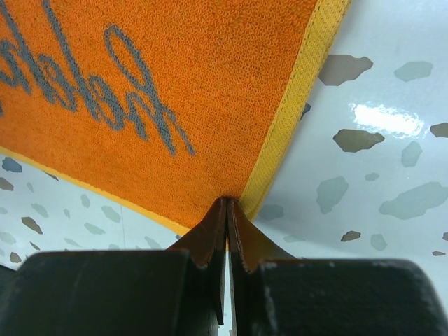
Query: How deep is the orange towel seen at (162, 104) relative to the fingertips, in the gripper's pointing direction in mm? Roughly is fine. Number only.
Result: 26
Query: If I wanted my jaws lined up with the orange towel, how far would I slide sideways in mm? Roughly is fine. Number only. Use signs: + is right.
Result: -30
